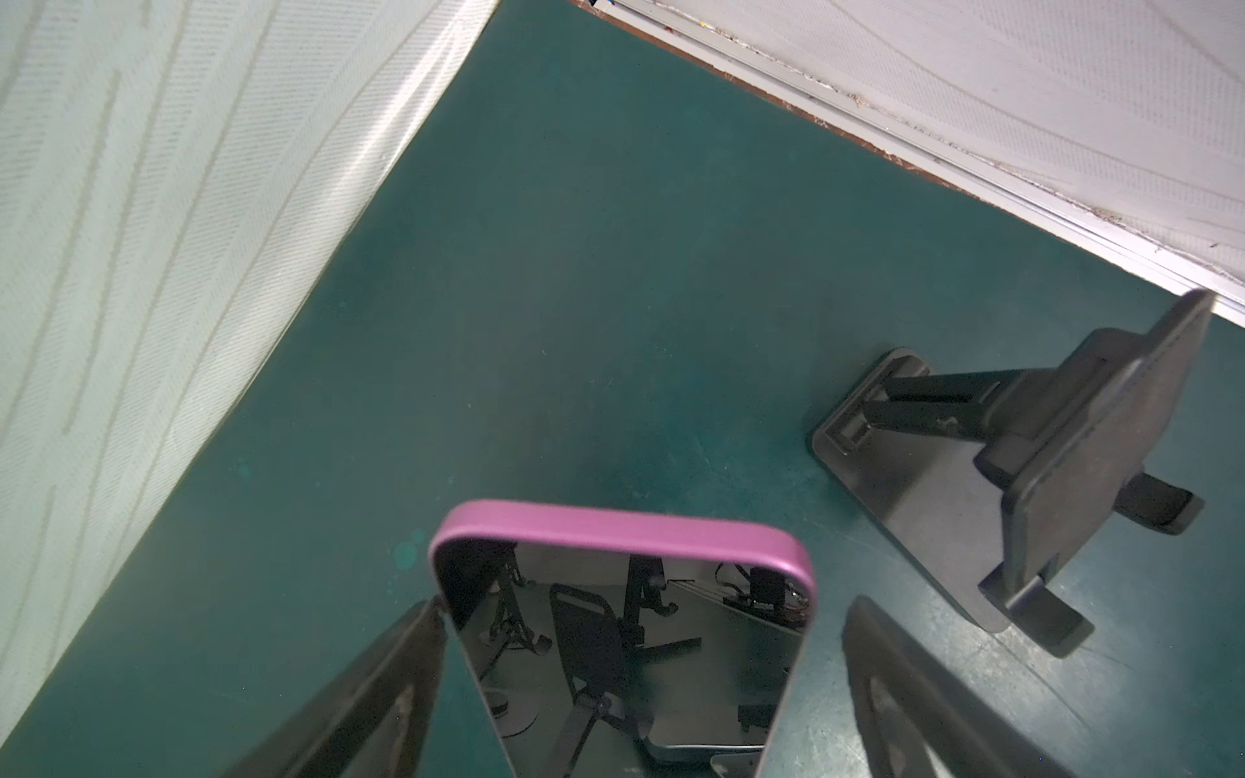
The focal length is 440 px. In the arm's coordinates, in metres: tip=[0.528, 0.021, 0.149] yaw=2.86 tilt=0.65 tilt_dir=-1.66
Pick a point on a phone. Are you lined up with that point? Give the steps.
Phone: pixel (633, 622)
Spot straight below the gripper: (639, 624)
Gap right in the image: about 0.001 m
Gap up in the image: about 0.004 m
Image right, in the arm's axes = (cos(yaw), sin(yaw)) = (cos(2.86), sin(2.86)) = (-0.961, 0.278)
Image up, in the arm's axes = (-sin(yaw), cos(yaw)) = (-0.278, -0.961)
Move = gap right * image right + gap up * image up = 0.001 * (-0.961, 0.278) + 0.004 * (-0.278, -0.961) = (-0.002, -0.004) m
New position = tip + move = (0.528, 0.021) + (-0.002, -0.004) = (0.526, 0.017) m
Distance to move = sqrt((-0.002)^2 + (-0.004)^2) = 0.004 m
Lined up (within 0.02 m)? 0.004 < 0.02, so yes
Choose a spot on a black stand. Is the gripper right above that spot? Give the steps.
Black stand: pixel (1070, 425)
Spot straight below the gripper: (639, 624)
Gap right in the image: about 0.098 m
Gap up in the image: about 0.040 m
Image right, in the arm's axes = (cos(yaw), sin(yaw)) = (cos(2.86), sin(2.86)) = (-0.961, 0.278)
Image up, in the arm's axes = (-sin(yaw), cos(yaw)) = (-0.278, -0.961)
Move = gap right * image right + gap up * image up = 0.098 * (-0.961, 0.278) + 0.040 * (-0.278, -0.961) = (-0.105, -0.011) m
New position = tip + move = (0.528, 0.021) + (-0.105, -0.011) = (0.423, 0.010) m
Distance to move = sqrt((-0.105)^2 + (-0.011)^2) = 0.106 m
Lined up (within 0.02 m)? 0.106 >= 0.02, so no
